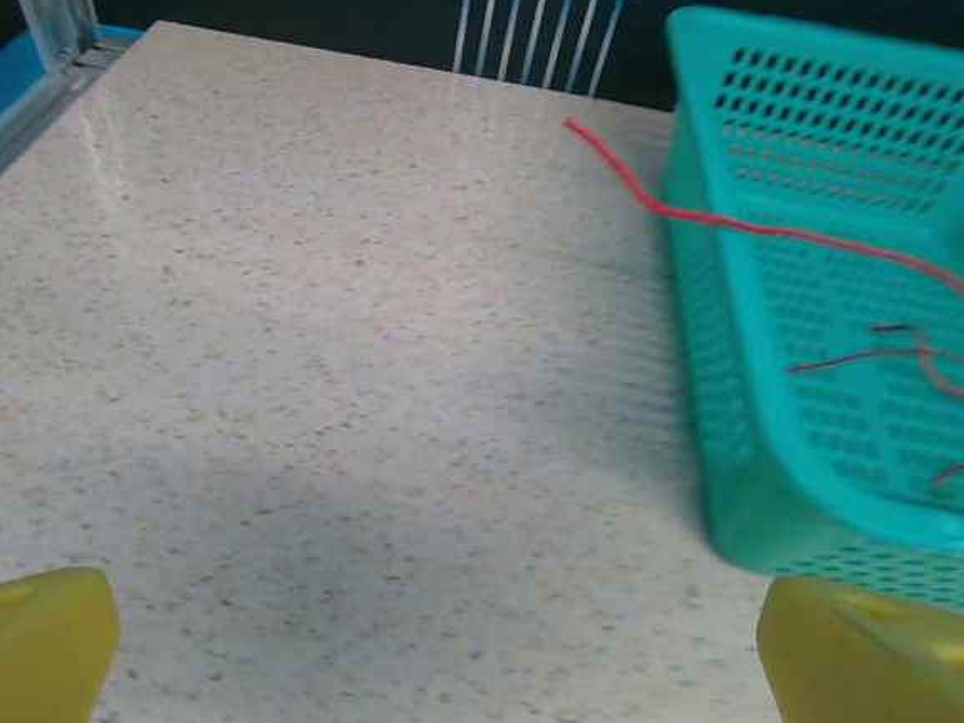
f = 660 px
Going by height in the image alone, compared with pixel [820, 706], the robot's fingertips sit higher.
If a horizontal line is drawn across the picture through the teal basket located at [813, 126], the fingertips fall below it.
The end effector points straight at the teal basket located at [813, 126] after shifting 9 inches to the right and 1 inch up.
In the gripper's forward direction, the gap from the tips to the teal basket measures 15 inches.
